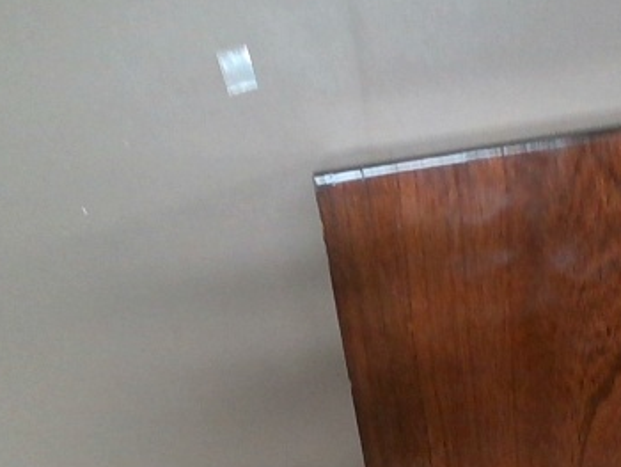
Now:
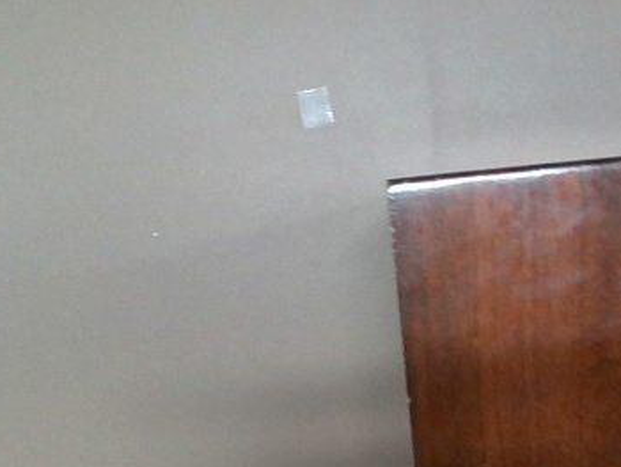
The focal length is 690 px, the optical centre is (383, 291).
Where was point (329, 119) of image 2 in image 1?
[252, 81]
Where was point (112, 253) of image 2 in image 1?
[42, 232]
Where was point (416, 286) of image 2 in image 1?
[349, 277]
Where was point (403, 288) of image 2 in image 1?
[337, 280]
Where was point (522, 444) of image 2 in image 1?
[460, 416]
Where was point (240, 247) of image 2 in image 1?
[174, 218]
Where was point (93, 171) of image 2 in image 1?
[10, 149]
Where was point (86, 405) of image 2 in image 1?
[35, 385]
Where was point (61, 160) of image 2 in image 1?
out of view
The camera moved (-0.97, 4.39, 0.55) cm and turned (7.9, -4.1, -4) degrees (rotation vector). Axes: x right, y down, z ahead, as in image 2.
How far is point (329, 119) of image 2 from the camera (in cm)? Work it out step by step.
Match in image 1: (252, 81)
Lens distortion: small
Without the rotation = (252, 81) rotated by (-7.9, 4.1, 4) degrees = (317, 176)
Parallax in y = 176 - 119 = 57 px
Pixels from centre = 176 - 291 = -115 px
Depth = (focal length * move down - pixels from centre * move ahead) / parallax = (690 * 4.39 - (-115) * 0.55) / 57 = (3029.1 - (-63.25)) / 57 = 3092.35 / 57 = 54.3 cm
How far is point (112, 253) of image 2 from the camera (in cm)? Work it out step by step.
Match in image 1: (42, 232)
Lens distortion: small
Without the rotation = (42, 232) rotated by (-7.9, 4.1, 4) degrees = (104, 307)
Parallax in y = 307 - 253 = 54 px
Pixels from centre = 307 - 291 = 16 px
Depth = (focal length * move down - pixels from centre * move ahead) / parallax = (690 * 4.39 - 16 * 0.55) / 54 = (3029.1 - 8.8) / 54 = 3020.3 / 54 = 55.9 cm
